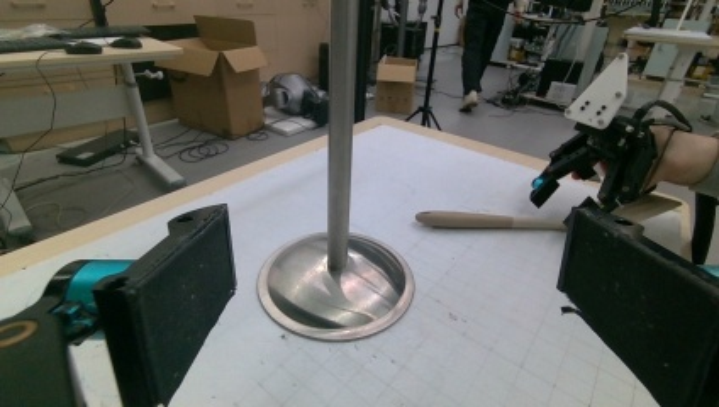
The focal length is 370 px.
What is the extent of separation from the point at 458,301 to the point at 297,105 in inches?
94.44

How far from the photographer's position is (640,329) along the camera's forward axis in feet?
0.228

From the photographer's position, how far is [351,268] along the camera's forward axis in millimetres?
366

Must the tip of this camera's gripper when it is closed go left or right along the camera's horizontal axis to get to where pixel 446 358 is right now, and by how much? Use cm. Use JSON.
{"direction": "right", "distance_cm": 5.9}

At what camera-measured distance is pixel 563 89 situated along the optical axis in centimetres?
318.6

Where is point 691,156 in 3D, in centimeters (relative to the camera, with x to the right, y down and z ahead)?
(35.1, -5.0, 38.7)

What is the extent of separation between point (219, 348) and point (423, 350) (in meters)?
0.160

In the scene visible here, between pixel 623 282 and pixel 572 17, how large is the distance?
149.42 inches

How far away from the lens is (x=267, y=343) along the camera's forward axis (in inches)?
11.51

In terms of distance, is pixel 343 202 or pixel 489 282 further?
pixel 489 282

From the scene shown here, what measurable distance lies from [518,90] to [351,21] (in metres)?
3.610

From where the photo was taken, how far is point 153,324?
63 mm

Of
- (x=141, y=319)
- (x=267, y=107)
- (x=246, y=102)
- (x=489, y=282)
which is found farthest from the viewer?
(x=267, y=107)

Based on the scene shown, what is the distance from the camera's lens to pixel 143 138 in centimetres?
179.8

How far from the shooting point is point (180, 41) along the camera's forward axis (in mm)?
2271

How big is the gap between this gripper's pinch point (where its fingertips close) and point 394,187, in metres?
0.419

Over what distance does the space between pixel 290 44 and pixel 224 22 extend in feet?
2.770

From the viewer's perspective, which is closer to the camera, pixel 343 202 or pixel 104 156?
pixel 343 202

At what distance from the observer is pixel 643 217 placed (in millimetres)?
453

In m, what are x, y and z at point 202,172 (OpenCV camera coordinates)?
(-0.806, -0.162, 1.885)

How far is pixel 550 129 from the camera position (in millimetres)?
2804

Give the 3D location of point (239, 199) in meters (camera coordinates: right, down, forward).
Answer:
(-0.156, -0.006, 0.481)

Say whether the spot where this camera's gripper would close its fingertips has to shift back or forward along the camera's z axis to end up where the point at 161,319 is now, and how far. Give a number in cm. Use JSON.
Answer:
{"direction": "back", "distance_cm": 4.8}

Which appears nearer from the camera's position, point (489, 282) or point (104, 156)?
point (489, 282)

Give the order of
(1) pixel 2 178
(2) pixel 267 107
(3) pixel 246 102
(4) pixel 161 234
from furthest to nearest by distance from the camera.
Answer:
(2) pixel 267 107, (3) pixel 246 102, (1) pixel 2 178, (4) pixel 161 234

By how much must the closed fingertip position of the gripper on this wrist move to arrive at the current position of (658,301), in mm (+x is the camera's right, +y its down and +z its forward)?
(44, 10, -48)

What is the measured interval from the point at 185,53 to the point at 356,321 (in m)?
2.184
